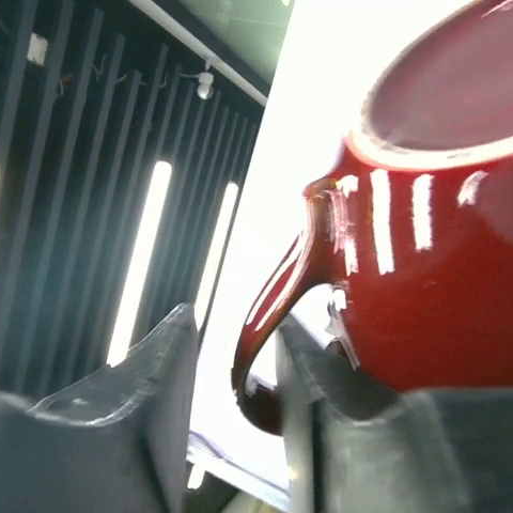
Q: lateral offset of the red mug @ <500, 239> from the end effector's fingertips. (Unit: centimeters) Right by 5.1 centimeters
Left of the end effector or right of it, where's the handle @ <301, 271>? Right
